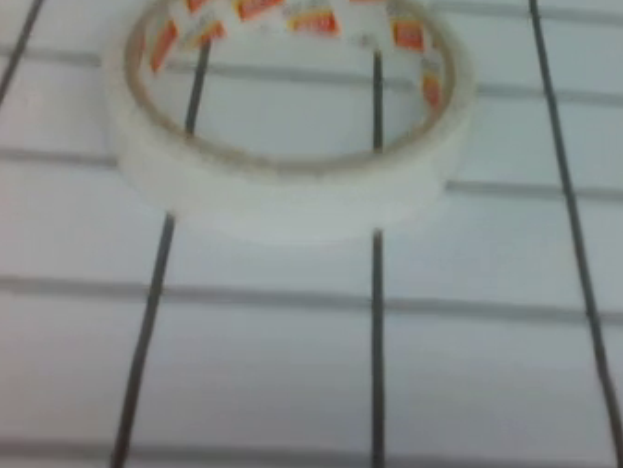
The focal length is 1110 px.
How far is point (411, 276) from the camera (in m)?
0.253
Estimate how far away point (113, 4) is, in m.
0.323
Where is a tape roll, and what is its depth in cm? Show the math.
Location: (226, 187)
Edge pixels: (108, 103), (474, 103)
Size in the image = 474 - 108 = 366 px
Real size ≈ 8.9 cm
Depth = focal length · real size / size in the image = 1110 · 8.9 / 366 = 27.0 cm
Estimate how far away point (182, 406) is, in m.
0.220
